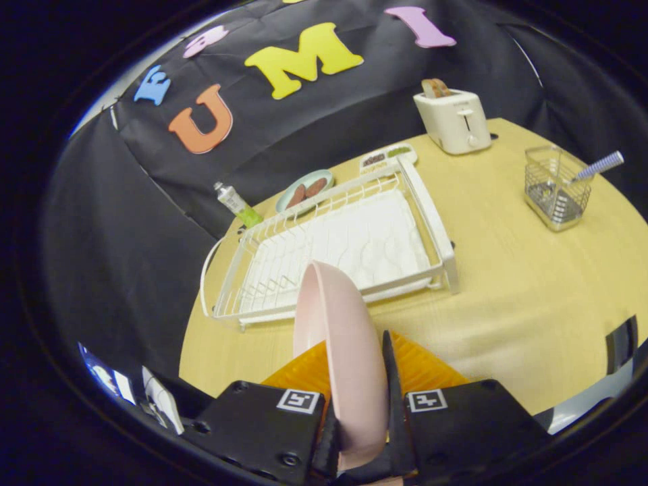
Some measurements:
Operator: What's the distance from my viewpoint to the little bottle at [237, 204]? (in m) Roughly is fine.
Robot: It's about 0.63 m away.
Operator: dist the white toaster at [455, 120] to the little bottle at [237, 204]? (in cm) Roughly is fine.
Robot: 64 cm or so.
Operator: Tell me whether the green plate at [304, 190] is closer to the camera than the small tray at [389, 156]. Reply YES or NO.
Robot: NO
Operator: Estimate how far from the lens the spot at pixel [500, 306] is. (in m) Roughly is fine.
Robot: Depth: 0.17 m.
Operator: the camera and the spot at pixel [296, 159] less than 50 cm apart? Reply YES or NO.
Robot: NO
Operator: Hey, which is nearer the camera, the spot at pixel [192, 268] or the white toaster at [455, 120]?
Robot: The white toaster at [455, 120] is in front.
